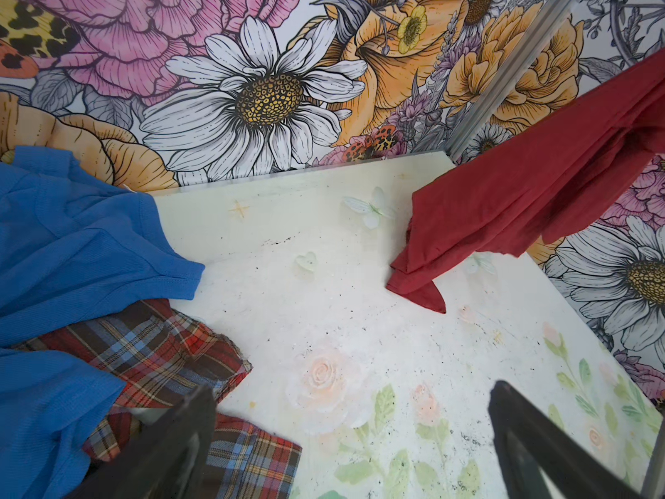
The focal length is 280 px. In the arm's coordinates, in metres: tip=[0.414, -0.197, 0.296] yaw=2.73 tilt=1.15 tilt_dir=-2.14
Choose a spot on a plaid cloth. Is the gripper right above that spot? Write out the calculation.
Plaid cloth: at (146, 344)
Spot straight below the gripper: (268, 452)
Offset right in the image ≈ -0.141 m
Offset up in the image ≈ 0.085 m
Image right, in the arm's axes = (cos(yaw), sin(yaw)) = (cos(2.73), sin(2.73)) = (-0.916, 0.400)
Image up, in the arm's axes = (-sin(yaw), cos(yaw)) = (-0.400, -0.916)
Move = offset right · image right + offset up · image up = -0.141 · (-0.916, 0.400) + 0.085 · (-0.400, -0.916) = (0.095, -0.134) m
Target = tip + move = (0.414, -0.197) + (0.095, -0.134) = (0.509, -0.331) m
Length of the move = √(0.095² + (-0.134)²) = 0.164 m
Lined up (within 0.02 m)? 0.164 ≥ 0.02, so no
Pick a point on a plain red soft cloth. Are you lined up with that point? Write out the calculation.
Plain red soft cloth: at (548, 181)
Spot straight below the gripper: (268, 452)
Offset right in the image ≈ 0.272 m
Offset up in the image ≈ 0.245 m
Image right, in the arm's axes = (cos(yaw), sin(yaw)) = (cos(2.73), sin(2.73)) = (-0.916, 0.400)
Image up, in the arm's axes = (-sin(yaw), cos(yaw)) = (-0.400, -0.916)
Move = offset right · image right + offset up · image up = 0.272 · (-0.916, 0.400) + 0.245 · (-0.400, -0.916) = (-0.347, -0.116) m
Target = tip + move = (0.414, -0.197) + (-0.347, -0.116) = (0.067, -0.313) m
Length of the move = √((-0.347)² + (-0.116)²) = 0.366 m
Lined up (within 0.02 m)? 0.366 ≥ 0.02, so no
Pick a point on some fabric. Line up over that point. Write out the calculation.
Fabric: at (69, 252)
Spot straight below the gripper: (268, 452)
Offset right in the image ≈ -0.217 m
Offset up in the image ≈ 0.141 m
Image right, in the arm's axes = (cos(yaw), sin(yaw)) = (cos(2.73), sin(2.73)) = (-0.916, 0.400)
Image up, in the arm's axes = (-sin(yaw), cos(yaw)) = (-0.400, -0.916)
Move = offset right · image right + offset up · image up = -0.217 · (-0.916, 0.400) + 0.141 · (-0.400, -0.916) = (0.142, -0.216) m
Target = tip + move = (0.414, -0.197) + (0.142, -0.216) = (0.556, -0.413) m
Length of the move = √(0.142² + (-0.216)²) = 0.258 m
Lined up before the move (within 0.02 m)? 0.258 ≥ 0.02, so no
